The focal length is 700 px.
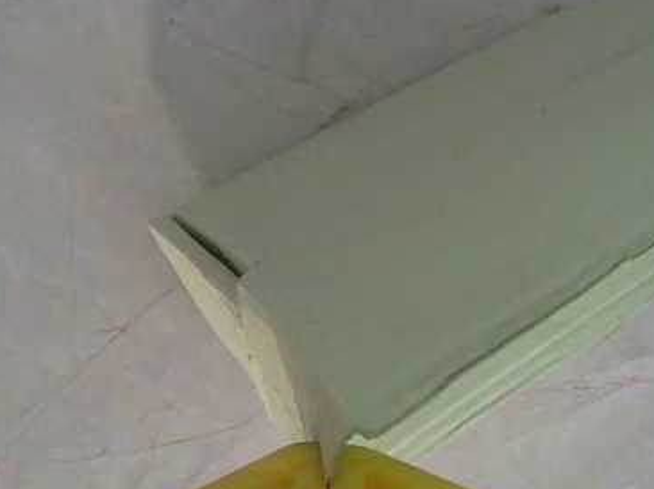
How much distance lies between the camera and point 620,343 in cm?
26.7

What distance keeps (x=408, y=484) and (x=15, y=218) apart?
0.516ft

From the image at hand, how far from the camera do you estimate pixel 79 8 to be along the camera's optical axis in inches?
7.56

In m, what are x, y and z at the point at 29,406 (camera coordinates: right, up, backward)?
(-0.088, -0.048, -0.208)

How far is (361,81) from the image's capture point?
0.719 feet

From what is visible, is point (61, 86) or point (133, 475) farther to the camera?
point (133, 475)

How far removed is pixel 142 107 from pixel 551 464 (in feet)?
0.645

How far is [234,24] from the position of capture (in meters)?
0.205

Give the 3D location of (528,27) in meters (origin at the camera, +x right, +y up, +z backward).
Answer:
(0.065, 0.070, -0.225)

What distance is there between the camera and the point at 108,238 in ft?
0.675

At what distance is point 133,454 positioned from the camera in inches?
8.66

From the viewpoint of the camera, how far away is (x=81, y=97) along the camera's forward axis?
196 mm

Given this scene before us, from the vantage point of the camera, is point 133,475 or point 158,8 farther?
point 133,475

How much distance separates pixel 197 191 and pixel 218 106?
0.026m

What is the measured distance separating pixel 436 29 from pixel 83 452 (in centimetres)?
17.2

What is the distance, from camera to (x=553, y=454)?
267 mm
